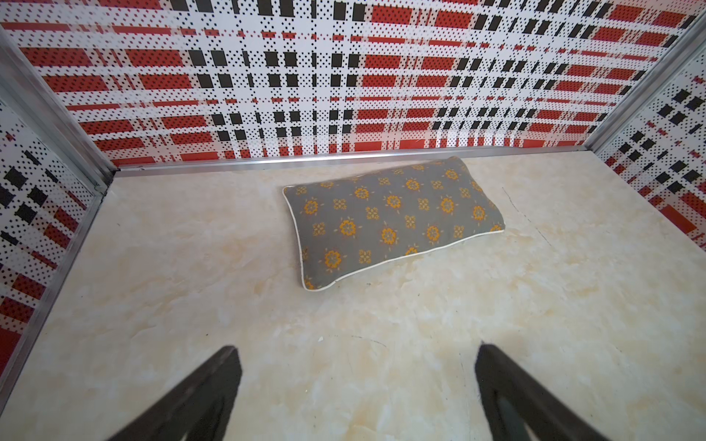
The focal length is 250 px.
What's the camera depth reading for pixel (400, 113)? [millimetres]
From the viewpoint of this photo, pixel (400, 113) is 550 millimeters away.

How far is pixel (290, 276) from pixel (304, 402)? [millimetres]
The real-world distance between pixel (290, 276) and pixel (304, 402) is approximately 149 millimeters.

Estimate depth: pixel (290, 276). [millimetres]
Pixel (290, 276) lies at roughly 368 millimeters from the camera.

Which one is farther, camera-wise: pixel (526, 337) or pixel (468, 255)?
Of pixel (526, 337) and pixel (468, 255), the more remote from the camera is pixel (468, 255).

does pixel (382, 240) exceed 200 millimeters in distance from the camera
yep

